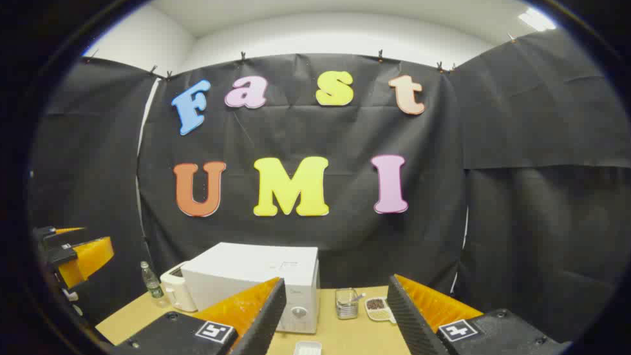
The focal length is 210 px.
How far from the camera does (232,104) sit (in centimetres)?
98.8

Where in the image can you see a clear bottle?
(150, 280)

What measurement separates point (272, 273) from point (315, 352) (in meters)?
0.299

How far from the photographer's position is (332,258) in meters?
0.914

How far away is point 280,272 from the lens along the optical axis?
1.731 feet

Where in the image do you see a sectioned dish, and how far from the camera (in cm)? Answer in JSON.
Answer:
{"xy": [378, 308], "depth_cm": 59.7}

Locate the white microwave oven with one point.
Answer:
[255, 281]

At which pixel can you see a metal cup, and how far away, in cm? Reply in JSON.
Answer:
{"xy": [346, 303], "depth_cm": 59.0}

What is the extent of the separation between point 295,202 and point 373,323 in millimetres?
684

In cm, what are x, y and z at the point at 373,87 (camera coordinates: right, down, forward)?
(30.2, -56.4, 100.2)

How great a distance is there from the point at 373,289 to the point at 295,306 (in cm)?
46.9

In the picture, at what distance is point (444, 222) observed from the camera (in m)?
0.887

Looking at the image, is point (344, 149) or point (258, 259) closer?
point (258, 259)

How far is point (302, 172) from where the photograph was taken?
0.983 m

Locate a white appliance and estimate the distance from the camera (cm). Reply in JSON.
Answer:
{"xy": [177, 288], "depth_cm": 47.4}

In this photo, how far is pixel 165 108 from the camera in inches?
35.42

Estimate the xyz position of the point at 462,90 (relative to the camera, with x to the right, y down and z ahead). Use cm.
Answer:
(82.6, -60.9, 86.4)

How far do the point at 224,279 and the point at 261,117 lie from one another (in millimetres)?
849

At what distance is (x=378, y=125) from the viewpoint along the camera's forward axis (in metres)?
0.971

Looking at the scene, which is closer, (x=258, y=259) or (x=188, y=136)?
(x=258, y=259)

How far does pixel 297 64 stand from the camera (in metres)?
1.016

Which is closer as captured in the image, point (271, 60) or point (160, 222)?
point (160, 222)
